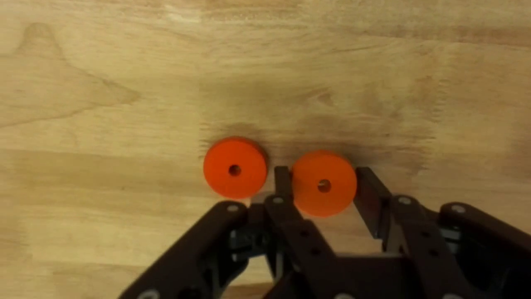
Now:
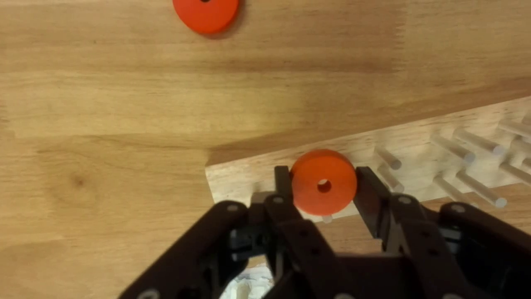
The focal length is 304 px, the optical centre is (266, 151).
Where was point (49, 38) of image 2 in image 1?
[79, 181]
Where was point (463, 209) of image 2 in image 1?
on the gripper
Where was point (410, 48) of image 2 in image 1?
hidden
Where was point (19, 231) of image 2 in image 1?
out of view
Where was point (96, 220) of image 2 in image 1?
out of view
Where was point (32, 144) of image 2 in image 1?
[47, 267]
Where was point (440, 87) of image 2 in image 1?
hidden
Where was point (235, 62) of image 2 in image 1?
hidden
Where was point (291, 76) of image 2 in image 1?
hidden
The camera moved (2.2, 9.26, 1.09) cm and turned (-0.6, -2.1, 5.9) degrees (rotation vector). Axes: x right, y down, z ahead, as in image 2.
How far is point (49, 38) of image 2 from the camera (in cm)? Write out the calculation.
Match in image 1: (79, 181)
Lens distortion: small
Corrected for the turn = (79, 181) rotated by (0.6, 2.1, -5.9) degrees = (98, 195)
Shift in y = 195 − 38 = 157 px
Pixels from centre = 195 − 151 = 44 px
Depth = (focal length × move down − pixels from centre × move ahead) / shift = (304 × 9.26 − 44 × 1.09) / 157 = (2815.04 − 47.96) / 157 = 2767.08 / 157 = 17.6 cm
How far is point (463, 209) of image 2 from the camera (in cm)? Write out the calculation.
Match in image 1: it moves with the camera, so can't triangulate
Depth by eye ≈ 11.6 cm
